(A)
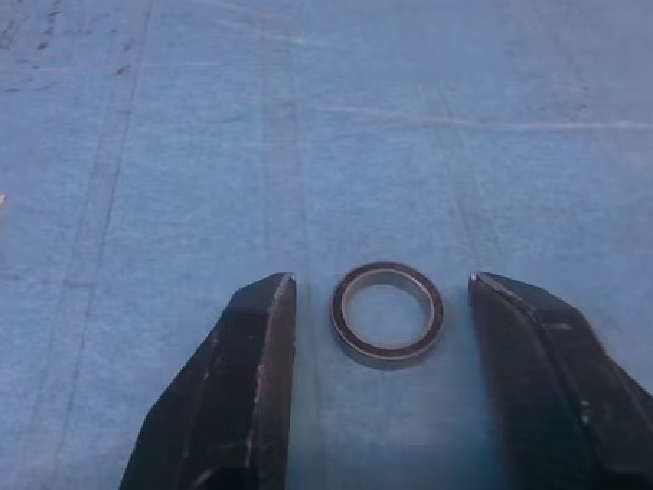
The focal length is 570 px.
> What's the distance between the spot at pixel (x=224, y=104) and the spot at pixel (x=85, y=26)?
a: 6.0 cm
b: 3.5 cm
a
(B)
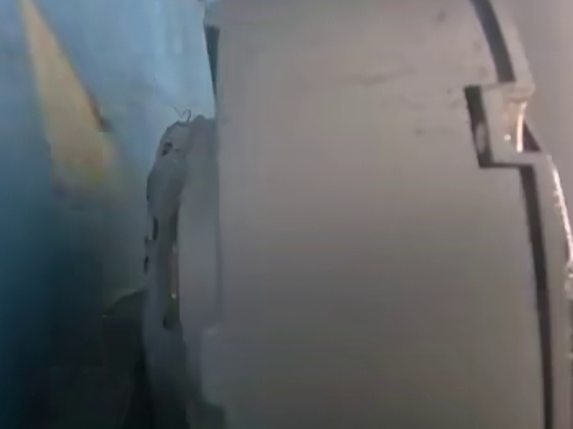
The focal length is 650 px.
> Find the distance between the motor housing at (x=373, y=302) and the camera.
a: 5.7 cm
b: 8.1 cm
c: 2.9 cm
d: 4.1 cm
a
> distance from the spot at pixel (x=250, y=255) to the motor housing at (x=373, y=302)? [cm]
1.2 cm.
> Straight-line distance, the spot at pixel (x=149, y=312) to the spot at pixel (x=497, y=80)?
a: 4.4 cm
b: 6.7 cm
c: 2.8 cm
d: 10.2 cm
a
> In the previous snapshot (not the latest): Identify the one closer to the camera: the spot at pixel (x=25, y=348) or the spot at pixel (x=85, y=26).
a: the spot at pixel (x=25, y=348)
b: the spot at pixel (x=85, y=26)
a
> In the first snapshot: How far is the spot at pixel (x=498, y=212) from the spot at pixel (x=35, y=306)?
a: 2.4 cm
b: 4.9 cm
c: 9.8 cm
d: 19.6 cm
c
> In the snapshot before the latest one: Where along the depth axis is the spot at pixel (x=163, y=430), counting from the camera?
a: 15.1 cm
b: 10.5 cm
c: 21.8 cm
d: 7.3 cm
d
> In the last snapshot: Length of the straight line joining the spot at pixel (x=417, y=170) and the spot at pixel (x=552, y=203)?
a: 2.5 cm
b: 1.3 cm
b
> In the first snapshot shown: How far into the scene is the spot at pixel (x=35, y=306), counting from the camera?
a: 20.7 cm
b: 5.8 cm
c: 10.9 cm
c
